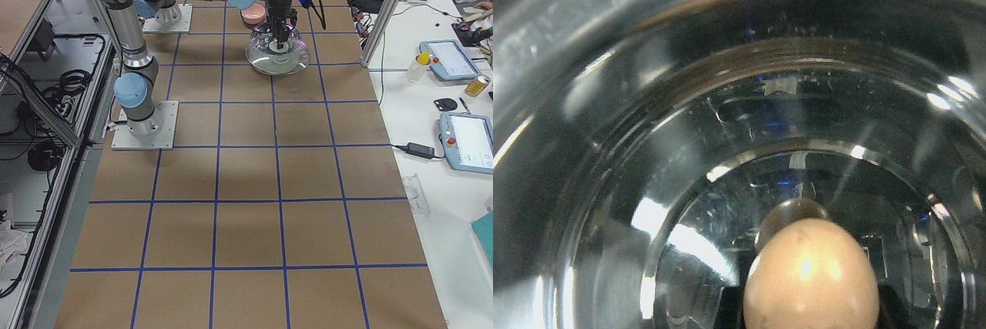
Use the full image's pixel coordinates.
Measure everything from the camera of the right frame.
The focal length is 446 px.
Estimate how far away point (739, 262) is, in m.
0.18
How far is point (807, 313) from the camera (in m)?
0.12
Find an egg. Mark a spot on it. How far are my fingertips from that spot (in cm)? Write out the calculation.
Where the fingertips would meet: at (806, 311), depth ≈ 16.0 cm
Egg: at (809, 298), depth ≈ 11.9 cm
Forward = object depth − fingertip depth = 11.9 − 16.0 = -4.1 cm
Right of the fingertips ≈ -0.2 cm
Down from the fingertips ≈ -1.9 cm
Straight-line distance = √(forward² + right² + down²) = √((-4.1)² + (-0.2)² + (-1.9)²) = 4.5 cm
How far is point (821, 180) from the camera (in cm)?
17.9
